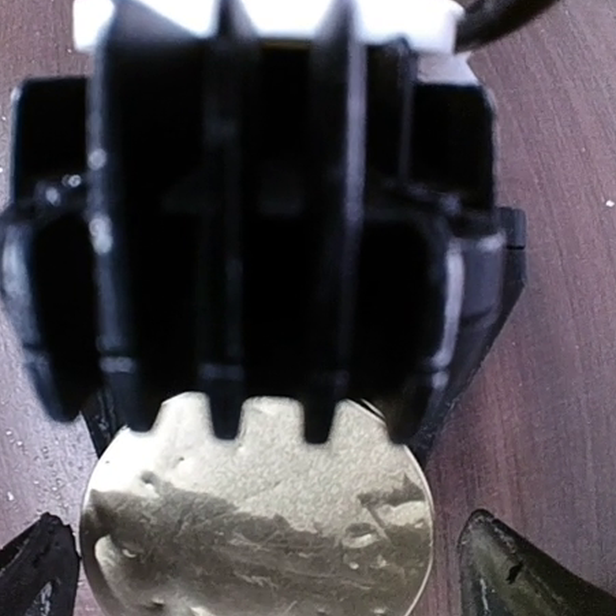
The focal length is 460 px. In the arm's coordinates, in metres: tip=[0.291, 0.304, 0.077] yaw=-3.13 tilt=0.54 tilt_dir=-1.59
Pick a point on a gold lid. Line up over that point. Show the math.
Gold lid: pixel (265, 530)
Where the gripper would land: (265, 546)
Error right in the picture ≈ 0.000 m
Error up in the picture ≈ 0.005 m
Picture right, in the arm's axes = (cos(yaw), sin(yaw)) = (cos(-3.13), sin(-3.13)) = (-1.000, -0.012)
Picture up, in the arm's axes = (-sin(yaw), cos(yaw)) = (0.012, -1.000)
Move = error right × picture right + error up × picture up = 0.000 × (-1.000, -0.012) + 0.005 × (0.012, -1.000) = (0.000, -0.005) m
Target = tip + move = (0.291, 0.304) + (0.000, -0.005) = (0.291, 0.299) m
Length of the move = √(0.000² + (-0.005)²) = 0.005 m
Already lined up (within 0.02 m)? 0.005 < 0.02, so yes
